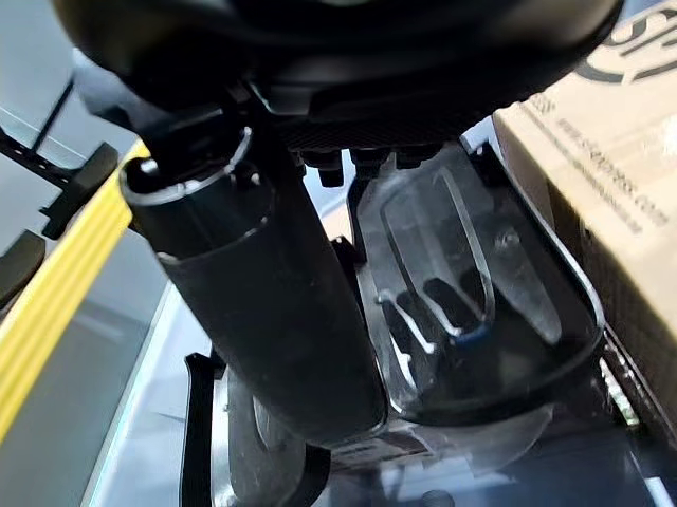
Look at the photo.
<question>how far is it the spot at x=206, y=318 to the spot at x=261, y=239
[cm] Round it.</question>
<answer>2 centimetres</answer>
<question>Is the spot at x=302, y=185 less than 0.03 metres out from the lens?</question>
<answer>no</answer>
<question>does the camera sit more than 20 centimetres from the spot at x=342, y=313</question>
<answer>no</answer>
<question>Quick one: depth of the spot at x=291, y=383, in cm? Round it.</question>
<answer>8 centimetres</answer>
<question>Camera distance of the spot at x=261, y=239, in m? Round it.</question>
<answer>0.06 metres</answer>
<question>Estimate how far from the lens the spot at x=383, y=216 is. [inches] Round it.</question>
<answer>12 inches</answer>
